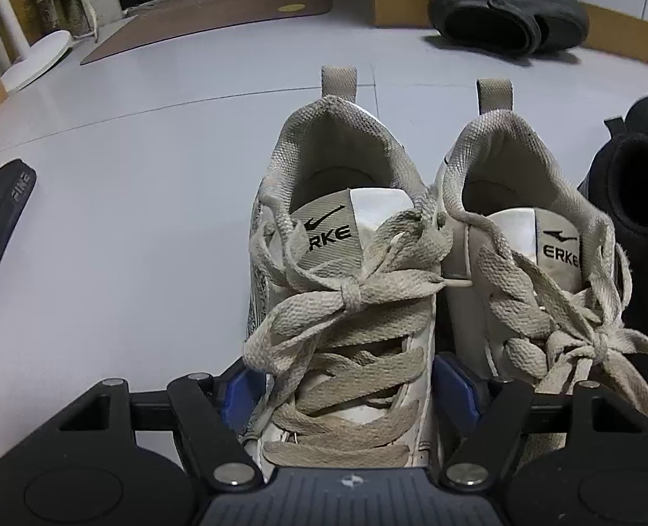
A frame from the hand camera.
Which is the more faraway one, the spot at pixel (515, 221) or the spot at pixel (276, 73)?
The spot at pixel (276, 73).
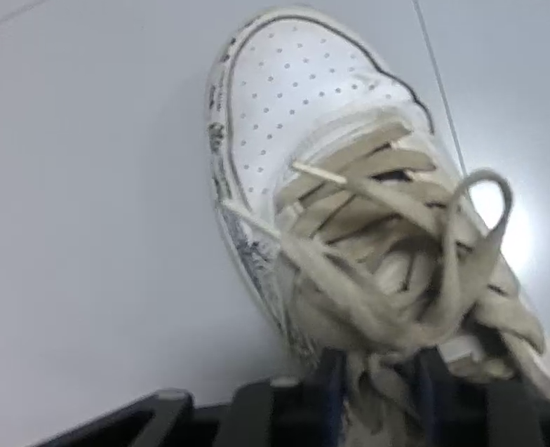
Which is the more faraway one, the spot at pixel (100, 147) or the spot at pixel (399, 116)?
The spot at pixel (100, 147).
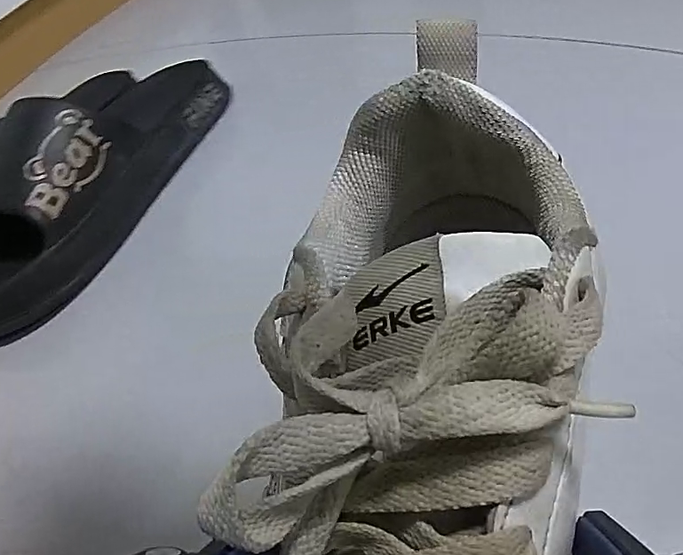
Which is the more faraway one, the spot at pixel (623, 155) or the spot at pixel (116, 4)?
The spot at pixel (116, 4).
